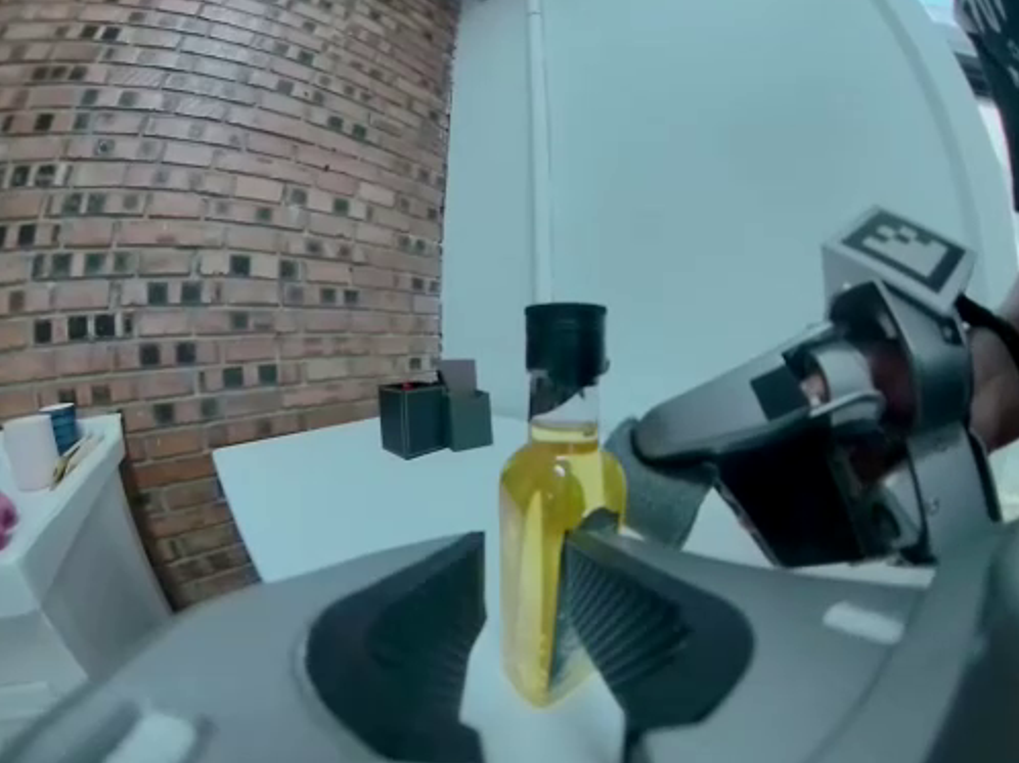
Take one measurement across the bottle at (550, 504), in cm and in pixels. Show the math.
Physical size: about 4.7 cm
Endpoints: (502, 504), (625, 504)
Size in pixels = 625 - 502 = 123 px
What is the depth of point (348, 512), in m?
0.32
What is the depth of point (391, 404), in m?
0.48
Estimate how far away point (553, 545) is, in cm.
10.4
